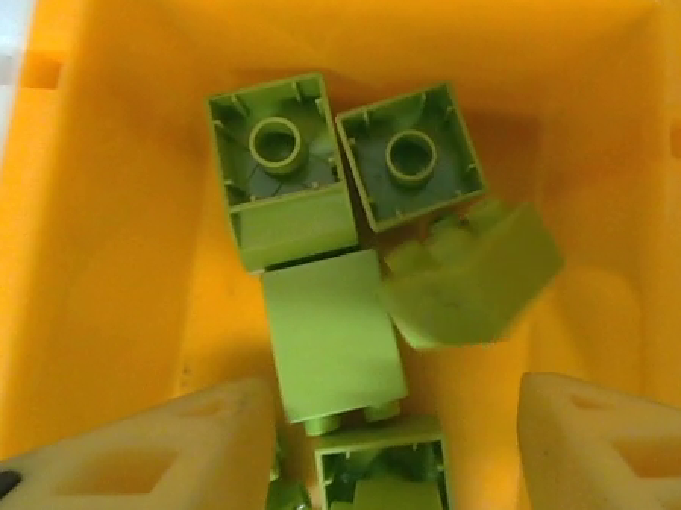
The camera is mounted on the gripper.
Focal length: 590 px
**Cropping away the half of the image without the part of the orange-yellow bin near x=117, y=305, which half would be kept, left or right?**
left

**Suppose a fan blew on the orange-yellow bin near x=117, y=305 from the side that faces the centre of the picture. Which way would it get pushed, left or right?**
left

